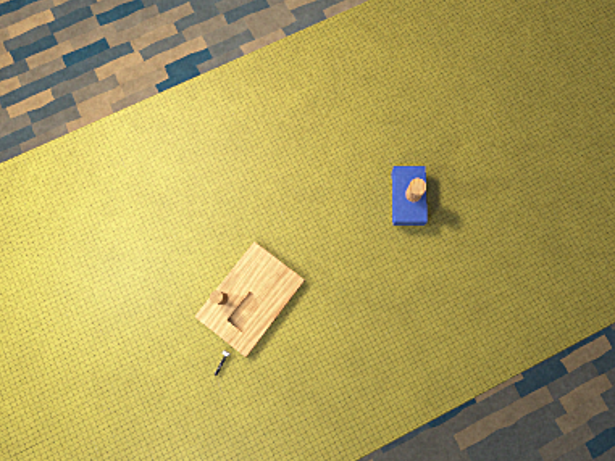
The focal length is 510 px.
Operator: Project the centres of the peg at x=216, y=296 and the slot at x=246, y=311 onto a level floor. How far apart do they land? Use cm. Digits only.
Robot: 4.6
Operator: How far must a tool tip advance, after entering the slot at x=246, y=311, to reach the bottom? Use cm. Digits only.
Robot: 0.9
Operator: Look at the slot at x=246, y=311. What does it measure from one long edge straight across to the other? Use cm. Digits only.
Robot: 3.4
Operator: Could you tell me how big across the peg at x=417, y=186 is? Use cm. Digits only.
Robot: 2.7
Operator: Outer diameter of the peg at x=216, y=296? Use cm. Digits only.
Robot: 2.1
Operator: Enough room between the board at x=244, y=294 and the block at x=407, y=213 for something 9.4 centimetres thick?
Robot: yes
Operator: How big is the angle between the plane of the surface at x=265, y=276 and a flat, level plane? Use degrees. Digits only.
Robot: 0
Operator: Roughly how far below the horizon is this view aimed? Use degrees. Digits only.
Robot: 78
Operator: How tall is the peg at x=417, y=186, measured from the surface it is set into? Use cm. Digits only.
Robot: 4.9
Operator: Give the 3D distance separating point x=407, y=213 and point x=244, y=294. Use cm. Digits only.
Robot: 30.6
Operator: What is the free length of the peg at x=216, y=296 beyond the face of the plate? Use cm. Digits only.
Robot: 4.3
